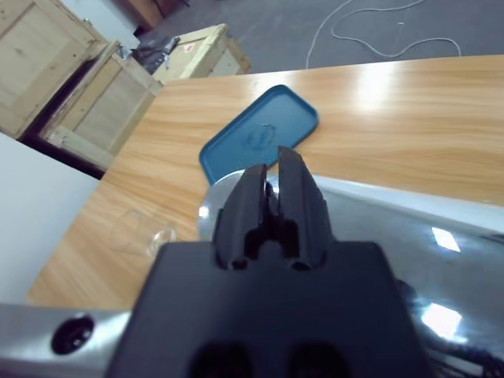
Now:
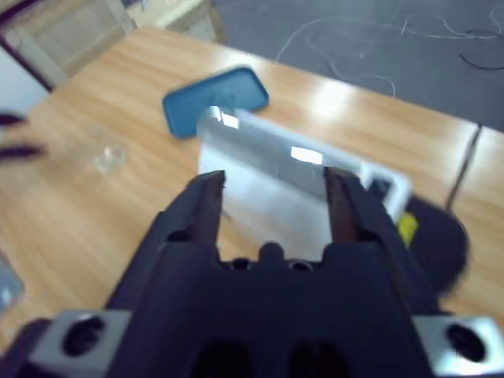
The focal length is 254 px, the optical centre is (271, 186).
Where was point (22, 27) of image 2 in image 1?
[61, 124]
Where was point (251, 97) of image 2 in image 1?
[295, 120]
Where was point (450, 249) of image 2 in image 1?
out of view
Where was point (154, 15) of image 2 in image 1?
[178, 69]
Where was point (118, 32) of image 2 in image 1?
[149, 97]
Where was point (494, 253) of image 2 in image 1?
out of view
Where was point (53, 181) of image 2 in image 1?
[111, 282]
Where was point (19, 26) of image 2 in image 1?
[57, 125]
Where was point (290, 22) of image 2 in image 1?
[309, 23]
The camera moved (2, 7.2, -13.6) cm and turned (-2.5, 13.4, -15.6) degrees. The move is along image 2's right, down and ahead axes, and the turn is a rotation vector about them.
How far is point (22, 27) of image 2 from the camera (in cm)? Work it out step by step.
Same point in image 1: (61, 124)
Lens distortion: too large to triangulate
Estimated depth ≈ 79.1 cm
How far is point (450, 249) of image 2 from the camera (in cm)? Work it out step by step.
Same point in image 1: out of view, so can't triangulate
Estimated depth ≈ 22.3 cm
